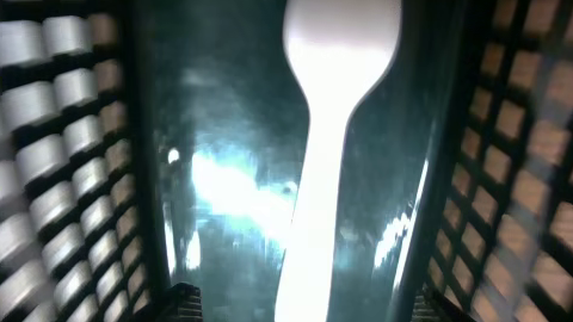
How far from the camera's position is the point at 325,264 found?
0.156 metres

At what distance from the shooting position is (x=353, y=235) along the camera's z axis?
0.153 meters

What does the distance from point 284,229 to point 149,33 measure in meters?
0.085

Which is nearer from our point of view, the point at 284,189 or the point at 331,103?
the point at 331,103

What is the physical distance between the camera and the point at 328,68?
0.394ft

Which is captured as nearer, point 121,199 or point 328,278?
point 121,199

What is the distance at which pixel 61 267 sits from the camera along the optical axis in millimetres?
93

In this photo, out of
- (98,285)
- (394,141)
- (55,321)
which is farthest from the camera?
(394,141)

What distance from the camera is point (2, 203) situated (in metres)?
0.073

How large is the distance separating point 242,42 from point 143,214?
0.228 ft

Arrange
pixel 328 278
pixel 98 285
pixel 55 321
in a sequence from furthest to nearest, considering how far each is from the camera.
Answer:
pixel 328 278 > pixel 98 285 > pixel 55 321

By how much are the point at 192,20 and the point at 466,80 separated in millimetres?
89

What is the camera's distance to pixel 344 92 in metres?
0.123

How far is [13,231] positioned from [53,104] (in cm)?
3.0

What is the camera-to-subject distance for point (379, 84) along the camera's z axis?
13.1 cm

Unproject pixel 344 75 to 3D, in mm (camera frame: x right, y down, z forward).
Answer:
(18, -26, 120)

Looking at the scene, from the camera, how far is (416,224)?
0.149 metres

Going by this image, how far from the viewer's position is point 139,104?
0.131m

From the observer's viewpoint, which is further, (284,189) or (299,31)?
(284,189)

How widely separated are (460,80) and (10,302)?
133 mm

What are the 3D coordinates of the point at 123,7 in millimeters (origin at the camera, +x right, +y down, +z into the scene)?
(-48, -45, 117)

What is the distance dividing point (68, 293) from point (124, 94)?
0.059 metres

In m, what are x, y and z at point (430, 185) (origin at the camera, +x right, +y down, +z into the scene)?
(0.054, 0.009, 0.142)
